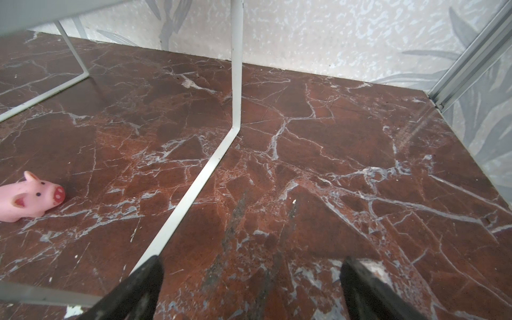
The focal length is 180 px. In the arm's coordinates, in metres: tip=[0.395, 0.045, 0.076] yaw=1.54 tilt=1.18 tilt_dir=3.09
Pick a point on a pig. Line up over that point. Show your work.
Pig: pixel (38, 200)
Spot straight below the gripper: (243, 286)
Offset right in the picture ≈ -0.182 m
Offset up in the picture ≈ 0.055 m
Picture right, in the arm's axes = (cos(yaw), sin(yaw)) = (cos(1.54), sin(1.54)) = (0.031, 1.000)
Picture up, in the arm's axes = (-sin(yaw), cos(yaw)) = (-1.000, 0.031)
Move = offset right * picture right + offset up * picture up = -0.182 * (0.031, 1.000) + 0.055 * (-1.000, 0.031) = (-0.061, -0.180) m
Target = tip + move = (0.395, 0.045) + (-0.061, -0.180) = (0.334, -0.135) m
Distance to move = sqrt((-0.061)^2 + (-0.180)^2) = 0.190 m
Already lined up (within 0.02 m)? 0.190 >= 0.02, so no
